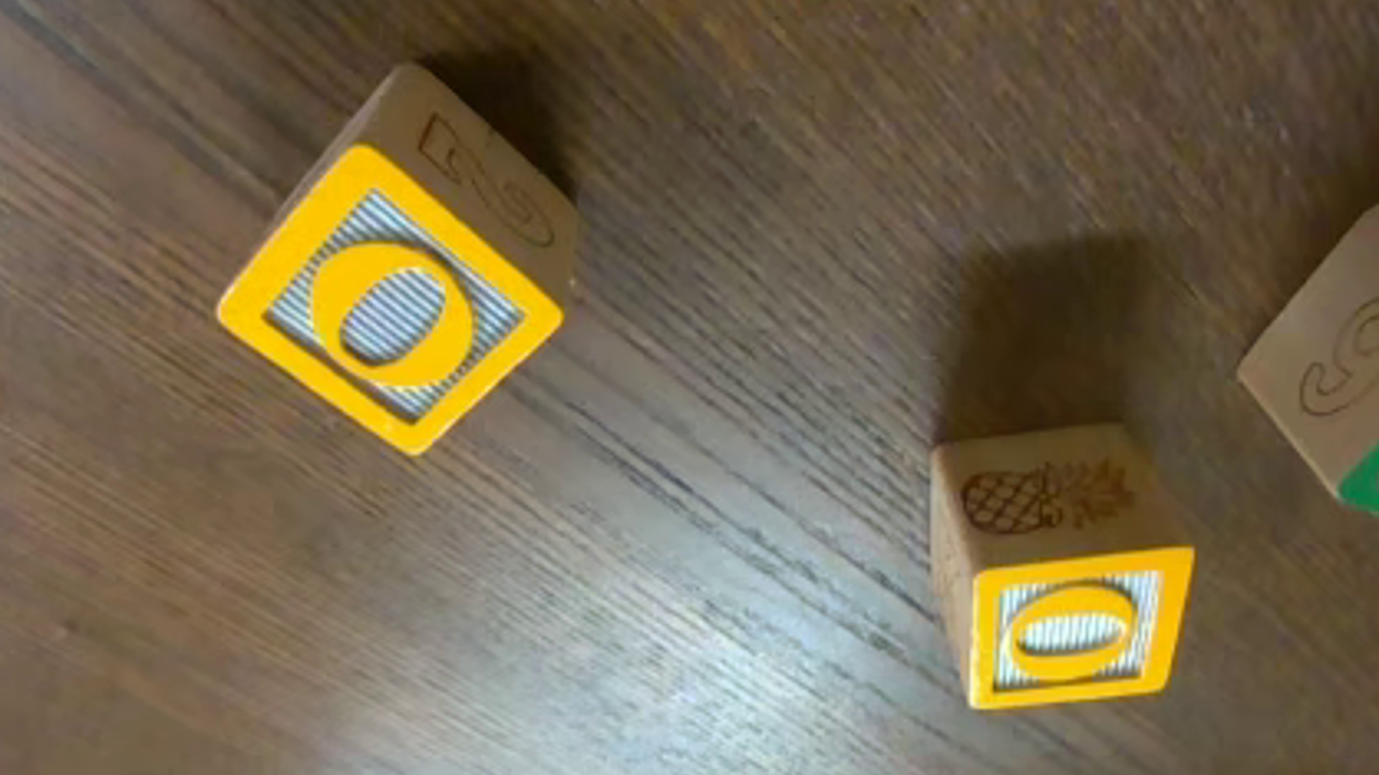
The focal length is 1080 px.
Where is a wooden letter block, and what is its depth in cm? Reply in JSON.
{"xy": [1057, 542], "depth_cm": 14.9}
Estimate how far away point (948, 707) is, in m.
0.21
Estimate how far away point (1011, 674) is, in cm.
16.0
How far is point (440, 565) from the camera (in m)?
0.19
